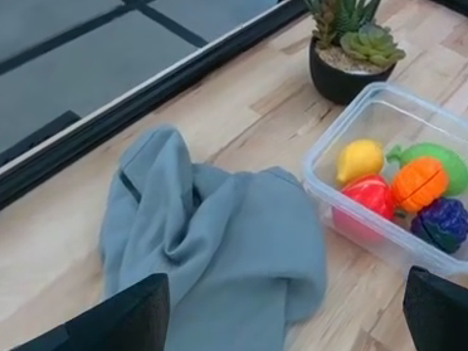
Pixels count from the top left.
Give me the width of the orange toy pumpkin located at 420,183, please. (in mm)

roughly 52 mm

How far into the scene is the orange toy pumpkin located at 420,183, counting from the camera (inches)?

roughly 14.3 in

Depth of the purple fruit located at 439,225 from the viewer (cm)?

roughly 35.5 cm

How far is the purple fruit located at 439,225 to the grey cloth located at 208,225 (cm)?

roughly 20.3 cm

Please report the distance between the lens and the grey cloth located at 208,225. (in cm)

roughly 30.4 cm

